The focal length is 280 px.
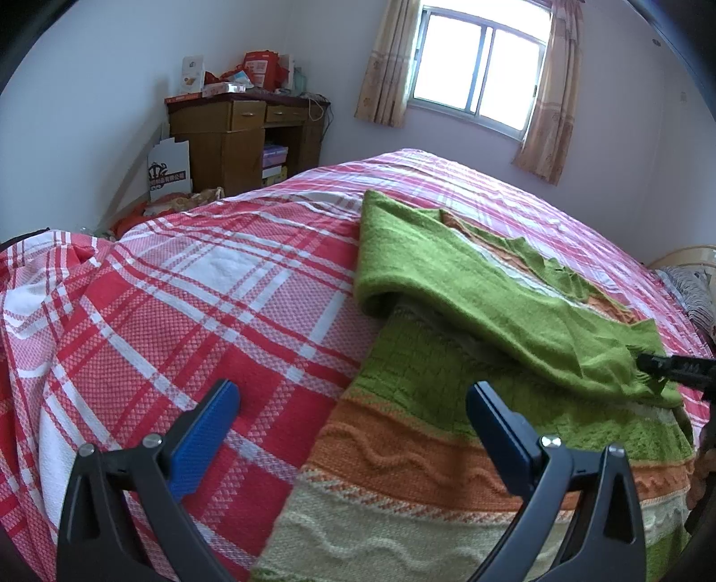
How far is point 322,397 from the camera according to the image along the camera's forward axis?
0.353 feet

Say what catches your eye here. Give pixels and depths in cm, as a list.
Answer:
- wooden desk [233,130]: 110.9 cm

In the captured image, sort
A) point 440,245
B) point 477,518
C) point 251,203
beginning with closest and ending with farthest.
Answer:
point 477,518, point 440,245, point 251,203

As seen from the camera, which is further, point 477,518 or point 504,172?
point 504,172

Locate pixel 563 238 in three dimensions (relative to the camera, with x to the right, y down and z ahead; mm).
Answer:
(486, -150, 468)

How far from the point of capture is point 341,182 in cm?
35.8

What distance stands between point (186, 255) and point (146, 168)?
167.4cm

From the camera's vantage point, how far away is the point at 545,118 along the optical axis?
1.209 meters

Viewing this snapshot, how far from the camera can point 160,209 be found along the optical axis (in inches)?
45.14

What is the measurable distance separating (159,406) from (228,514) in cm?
5.1

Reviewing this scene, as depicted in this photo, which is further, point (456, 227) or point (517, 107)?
point (517, 107)

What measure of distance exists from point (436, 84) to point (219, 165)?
5.495 ft

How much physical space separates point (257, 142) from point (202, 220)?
1437mm

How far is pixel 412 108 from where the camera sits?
163.3 cm

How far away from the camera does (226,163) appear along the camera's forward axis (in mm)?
1201

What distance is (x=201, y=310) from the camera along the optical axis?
5.04 inches

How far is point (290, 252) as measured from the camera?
18.0 cm

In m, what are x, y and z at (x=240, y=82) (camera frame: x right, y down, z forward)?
(-0.668, -1.360, 1.165)
